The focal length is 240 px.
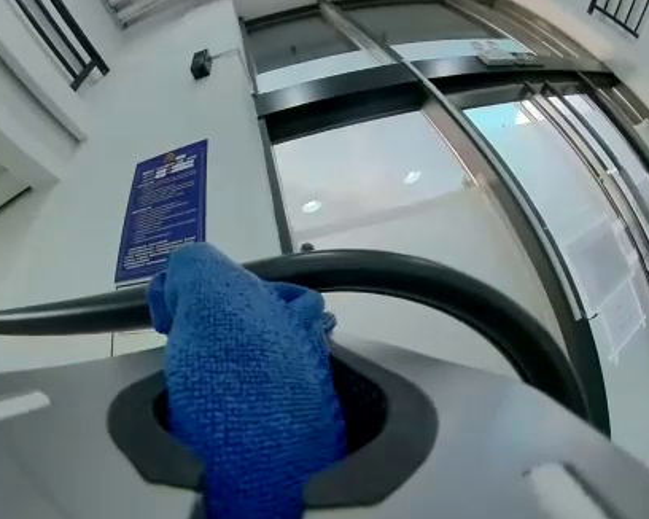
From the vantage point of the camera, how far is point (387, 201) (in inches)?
38.83

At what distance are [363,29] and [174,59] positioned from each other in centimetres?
141.4

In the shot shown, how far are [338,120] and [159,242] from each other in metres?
1.04

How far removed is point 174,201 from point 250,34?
2.53m

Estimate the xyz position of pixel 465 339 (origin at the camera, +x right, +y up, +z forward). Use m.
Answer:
(0.470, -0.277, 0.774)

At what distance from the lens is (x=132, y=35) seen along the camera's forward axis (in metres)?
1.42

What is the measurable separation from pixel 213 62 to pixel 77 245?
1.06 meters

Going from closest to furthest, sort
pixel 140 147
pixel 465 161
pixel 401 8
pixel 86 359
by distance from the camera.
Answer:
pixel 86 359 → pixel 140 147 → pixel 465 161 → pixel 401 8

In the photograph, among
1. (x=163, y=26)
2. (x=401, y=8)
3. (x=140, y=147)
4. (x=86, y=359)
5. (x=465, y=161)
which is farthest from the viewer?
(x=401, y=8)

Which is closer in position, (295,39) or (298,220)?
(298,220)

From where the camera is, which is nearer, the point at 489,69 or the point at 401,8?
the point at 489,69

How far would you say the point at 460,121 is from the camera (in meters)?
0.96

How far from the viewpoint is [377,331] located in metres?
0.80

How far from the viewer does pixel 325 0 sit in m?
1.67

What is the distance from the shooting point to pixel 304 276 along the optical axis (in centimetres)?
11.4

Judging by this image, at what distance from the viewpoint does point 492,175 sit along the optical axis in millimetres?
896

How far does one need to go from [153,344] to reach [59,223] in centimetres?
75.9

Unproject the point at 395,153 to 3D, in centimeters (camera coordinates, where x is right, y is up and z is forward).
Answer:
(35.1, 49.1, 107.3)

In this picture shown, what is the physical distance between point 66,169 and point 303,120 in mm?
1295

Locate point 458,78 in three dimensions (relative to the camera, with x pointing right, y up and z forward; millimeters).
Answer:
(825, 984, 1088)

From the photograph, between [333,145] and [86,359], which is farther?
[333,145]

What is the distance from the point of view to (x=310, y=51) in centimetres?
157.8

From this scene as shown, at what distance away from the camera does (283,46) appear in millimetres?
1659
